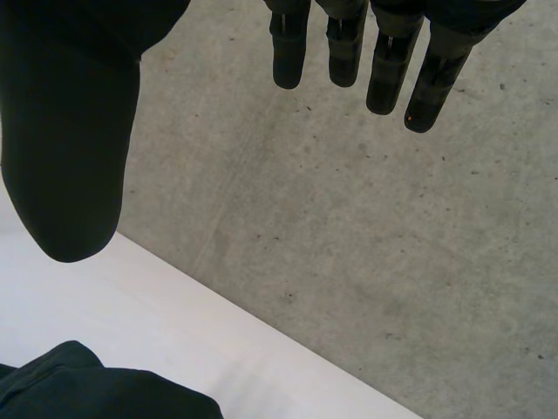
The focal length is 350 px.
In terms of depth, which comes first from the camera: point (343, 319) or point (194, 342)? point (194, 342)
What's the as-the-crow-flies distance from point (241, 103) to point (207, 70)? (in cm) approx. 11 cm
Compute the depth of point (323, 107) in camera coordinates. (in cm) approx. 66 cm
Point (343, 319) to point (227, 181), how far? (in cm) approx. 36 cm
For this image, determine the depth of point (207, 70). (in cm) approx. 72 cm
